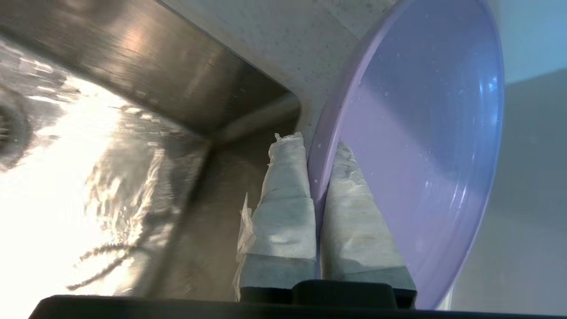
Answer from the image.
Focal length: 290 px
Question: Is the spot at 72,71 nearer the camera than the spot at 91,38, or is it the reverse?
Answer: Out of the spot at 72,71 and the spot at 91,38, closest to the camera is the spot at 91,38.

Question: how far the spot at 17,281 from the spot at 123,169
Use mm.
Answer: The estimated distance from the spot at 123,169 to the spot at 17,281 is 154 millimetres.

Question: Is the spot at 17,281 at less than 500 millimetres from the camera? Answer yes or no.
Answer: Yes

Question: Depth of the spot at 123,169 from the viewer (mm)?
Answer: The spot at 123,169 appears at a camera distance of 371 millimetres.

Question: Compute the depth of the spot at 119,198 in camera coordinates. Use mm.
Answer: The spot at 119,198 appears at a camera distance of 364 millimetres.

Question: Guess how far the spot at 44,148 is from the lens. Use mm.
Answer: From the look of it, the spot at 44,148 is 330 millimetres from the camera.

